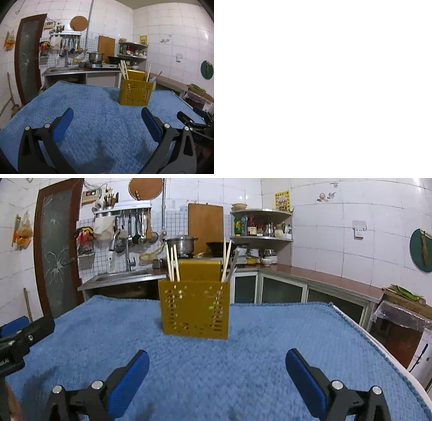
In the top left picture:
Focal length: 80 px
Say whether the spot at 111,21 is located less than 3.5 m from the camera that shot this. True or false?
true
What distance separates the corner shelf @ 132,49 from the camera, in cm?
approx. 185.7 cm
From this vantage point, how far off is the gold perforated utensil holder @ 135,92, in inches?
approx. 14.4 in
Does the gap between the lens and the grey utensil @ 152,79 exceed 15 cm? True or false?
true
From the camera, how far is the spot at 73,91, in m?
approx. 0.462 m
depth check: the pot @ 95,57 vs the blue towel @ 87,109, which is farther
the pot
